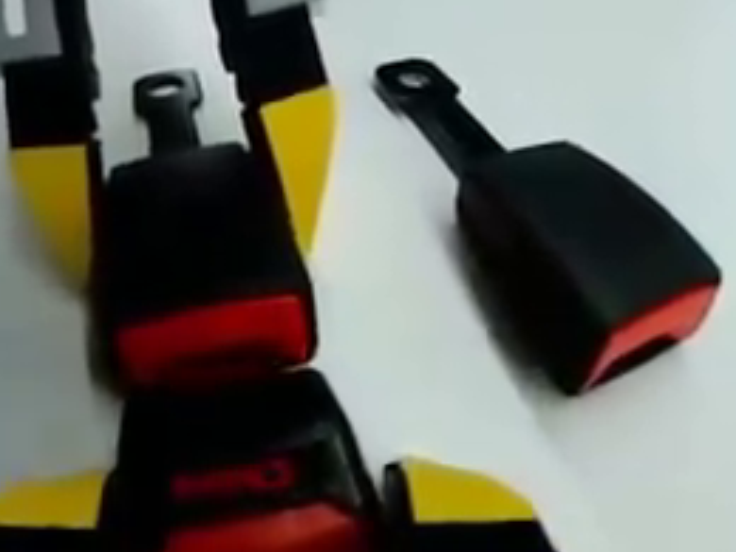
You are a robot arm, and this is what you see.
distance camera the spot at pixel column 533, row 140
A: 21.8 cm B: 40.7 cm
A
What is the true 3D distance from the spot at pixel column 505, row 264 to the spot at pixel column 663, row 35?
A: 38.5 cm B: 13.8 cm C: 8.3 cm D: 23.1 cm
D
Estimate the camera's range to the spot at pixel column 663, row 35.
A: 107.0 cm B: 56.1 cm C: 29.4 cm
C
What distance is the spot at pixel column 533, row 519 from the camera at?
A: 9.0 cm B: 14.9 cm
A
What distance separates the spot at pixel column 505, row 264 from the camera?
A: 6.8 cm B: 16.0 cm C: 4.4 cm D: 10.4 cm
B
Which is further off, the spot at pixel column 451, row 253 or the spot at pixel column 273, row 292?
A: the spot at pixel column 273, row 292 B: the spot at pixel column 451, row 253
B
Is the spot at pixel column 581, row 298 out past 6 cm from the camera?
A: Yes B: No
A
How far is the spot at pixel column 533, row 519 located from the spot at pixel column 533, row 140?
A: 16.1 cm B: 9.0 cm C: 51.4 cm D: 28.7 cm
A
